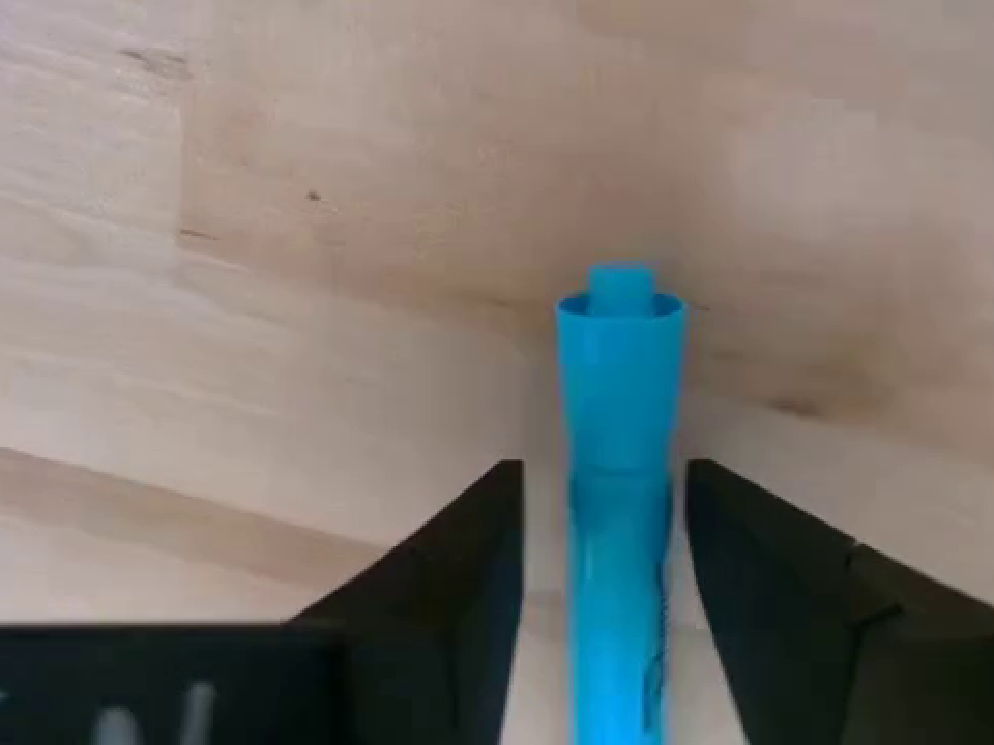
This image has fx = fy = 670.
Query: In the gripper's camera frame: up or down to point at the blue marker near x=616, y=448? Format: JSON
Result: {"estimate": "up"}
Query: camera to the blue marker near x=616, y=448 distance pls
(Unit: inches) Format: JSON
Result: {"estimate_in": 3.9}
